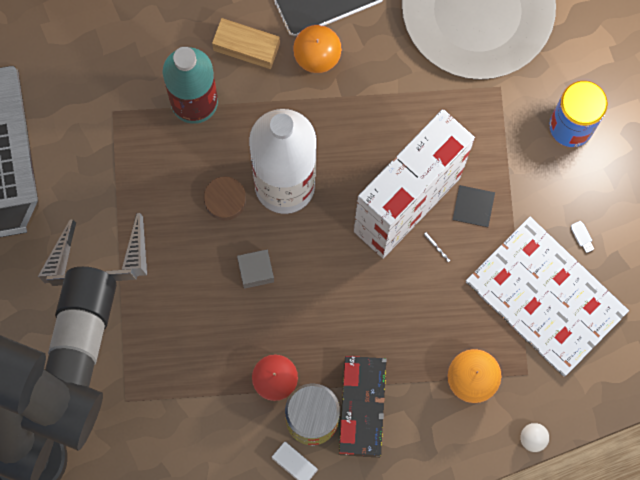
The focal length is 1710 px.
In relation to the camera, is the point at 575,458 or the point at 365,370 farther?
the point at 575,458

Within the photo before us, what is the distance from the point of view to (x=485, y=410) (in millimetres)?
2420

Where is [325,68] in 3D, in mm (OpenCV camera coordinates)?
(8, -249, 2484)

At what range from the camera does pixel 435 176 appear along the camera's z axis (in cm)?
226.3

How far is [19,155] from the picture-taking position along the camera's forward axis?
2.48 metres

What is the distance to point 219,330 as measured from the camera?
8.005 ft

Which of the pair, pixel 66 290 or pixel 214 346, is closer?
pixel 66 290

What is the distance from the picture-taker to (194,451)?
7.890ft

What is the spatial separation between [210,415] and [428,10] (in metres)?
0.68

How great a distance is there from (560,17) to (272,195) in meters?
0.53

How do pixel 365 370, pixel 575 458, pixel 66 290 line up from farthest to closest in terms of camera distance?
1. pixel 575 458
2. pixel 365 370
3. pixel 66 290

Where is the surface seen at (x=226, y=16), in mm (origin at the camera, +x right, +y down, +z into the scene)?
(-139, -332, 2542)

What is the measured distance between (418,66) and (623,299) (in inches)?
17.87

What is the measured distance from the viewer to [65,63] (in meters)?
2.52

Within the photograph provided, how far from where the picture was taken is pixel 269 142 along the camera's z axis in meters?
2.21

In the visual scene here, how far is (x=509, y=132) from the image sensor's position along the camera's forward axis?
2.51 metres

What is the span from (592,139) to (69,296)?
0.82 metres
